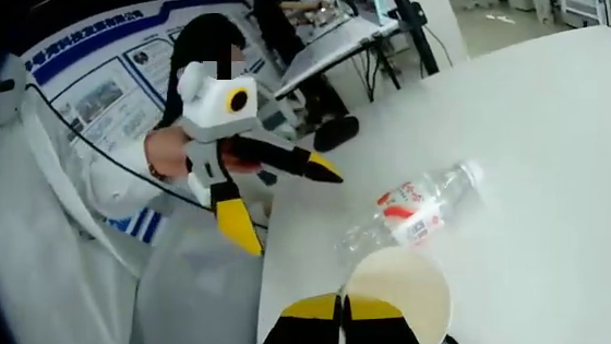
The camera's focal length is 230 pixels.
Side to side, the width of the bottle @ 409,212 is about 5.9 centimetres.
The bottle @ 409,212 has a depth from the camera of 20.6 centimetres.
